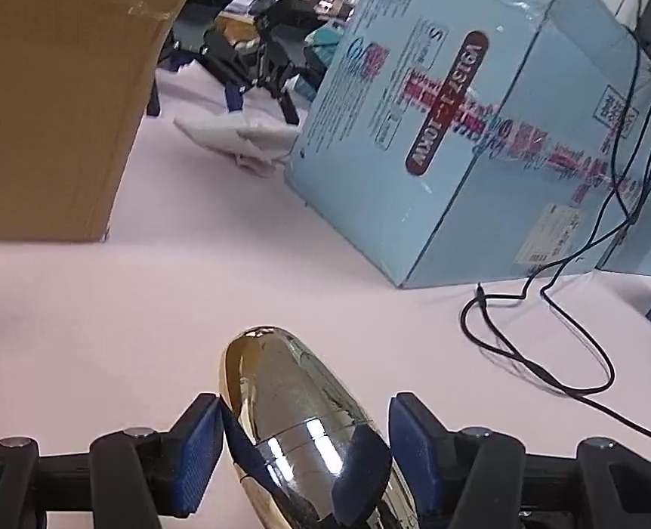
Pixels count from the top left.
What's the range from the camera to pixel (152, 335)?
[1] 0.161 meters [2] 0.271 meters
2

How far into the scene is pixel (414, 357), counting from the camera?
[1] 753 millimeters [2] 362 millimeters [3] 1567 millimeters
2

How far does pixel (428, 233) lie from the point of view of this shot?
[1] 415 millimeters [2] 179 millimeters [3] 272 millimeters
1

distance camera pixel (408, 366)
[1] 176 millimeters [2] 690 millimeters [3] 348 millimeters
3

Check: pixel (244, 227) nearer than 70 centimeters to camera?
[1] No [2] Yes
2

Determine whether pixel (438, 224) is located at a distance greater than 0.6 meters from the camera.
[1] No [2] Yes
1

